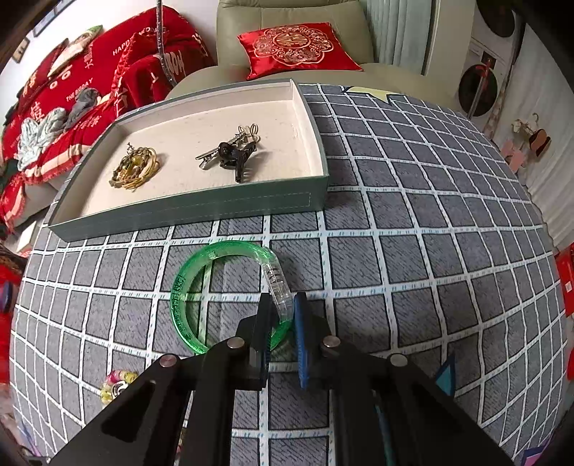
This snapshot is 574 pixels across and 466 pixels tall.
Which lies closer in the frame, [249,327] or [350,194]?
[249,327]

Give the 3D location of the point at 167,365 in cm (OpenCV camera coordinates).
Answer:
(-3.9, 4.1, 6.0)

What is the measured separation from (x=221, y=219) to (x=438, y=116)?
0.38m

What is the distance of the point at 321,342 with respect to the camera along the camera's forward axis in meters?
0.08

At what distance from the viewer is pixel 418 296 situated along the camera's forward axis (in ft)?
0.41

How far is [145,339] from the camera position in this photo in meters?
0.12

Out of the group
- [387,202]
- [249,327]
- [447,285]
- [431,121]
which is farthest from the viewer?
[431,121]

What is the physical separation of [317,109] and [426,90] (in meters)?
0.59

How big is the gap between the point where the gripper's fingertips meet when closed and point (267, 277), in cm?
1.9

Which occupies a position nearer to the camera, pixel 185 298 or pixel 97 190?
pixel 185 298

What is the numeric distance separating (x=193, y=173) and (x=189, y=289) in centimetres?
11.2

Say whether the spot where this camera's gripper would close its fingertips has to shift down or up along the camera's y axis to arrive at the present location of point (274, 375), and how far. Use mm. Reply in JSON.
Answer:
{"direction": "down", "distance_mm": 37}

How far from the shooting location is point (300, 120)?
216 mm

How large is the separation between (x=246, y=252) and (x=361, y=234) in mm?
81

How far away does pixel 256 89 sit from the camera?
243 millimetres

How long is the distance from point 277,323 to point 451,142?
0.32 m

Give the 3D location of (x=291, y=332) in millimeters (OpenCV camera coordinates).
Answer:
(6, 50, 119)

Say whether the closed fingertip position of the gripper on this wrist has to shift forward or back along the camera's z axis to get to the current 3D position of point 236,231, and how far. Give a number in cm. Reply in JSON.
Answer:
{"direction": "forward", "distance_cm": 2.8}

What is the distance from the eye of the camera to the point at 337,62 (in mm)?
565

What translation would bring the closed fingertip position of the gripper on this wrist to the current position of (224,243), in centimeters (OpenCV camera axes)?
(-3.9, -3.7, 1.5)

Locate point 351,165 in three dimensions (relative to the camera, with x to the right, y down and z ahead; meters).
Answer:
(0.064, -0.073, 0.186)

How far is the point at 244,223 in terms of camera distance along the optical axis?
160 millimetres

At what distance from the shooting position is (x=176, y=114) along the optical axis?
0.26m

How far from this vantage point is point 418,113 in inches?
10.02

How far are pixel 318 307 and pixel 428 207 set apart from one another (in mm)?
133

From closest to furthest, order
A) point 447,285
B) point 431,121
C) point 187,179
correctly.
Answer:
1. point 447,285
2. point 187,179
3. point 431,121
